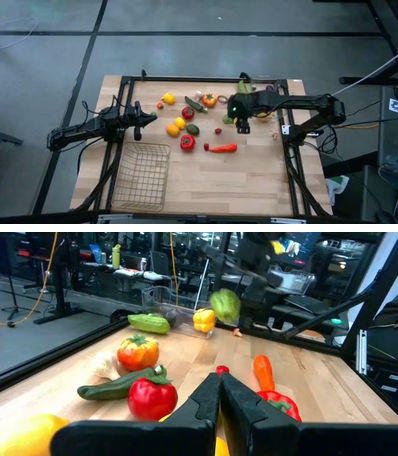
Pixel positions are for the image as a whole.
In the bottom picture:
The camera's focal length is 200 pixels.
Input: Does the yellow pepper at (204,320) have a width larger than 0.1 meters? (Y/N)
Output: N.
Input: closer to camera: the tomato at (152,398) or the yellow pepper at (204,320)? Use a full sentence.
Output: Of the yellow pepper at (204,320) and the tomato at (152,398), the one nearer the lens is the tomato.
